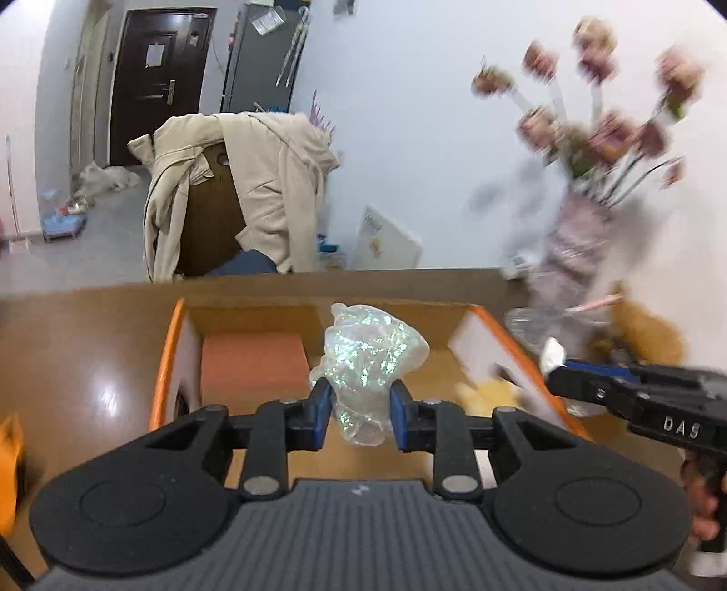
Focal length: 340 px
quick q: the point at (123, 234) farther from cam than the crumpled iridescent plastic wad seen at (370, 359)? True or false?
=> True
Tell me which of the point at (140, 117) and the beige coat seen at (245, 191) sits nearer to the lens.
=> Going with the beige coat seen at (245, 191).
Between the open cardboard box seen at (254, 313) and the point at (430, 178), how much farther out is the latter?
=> It's 77.5cm deeper.
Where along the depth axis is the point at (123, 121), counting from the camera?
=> Approximately 293.4cm.
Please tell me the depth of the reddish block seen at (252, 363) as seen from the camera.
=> The reddish block seen at (252, 363) sits about 29.2cm away.
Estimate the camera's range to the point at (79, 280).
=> Approximately 144.4cm.
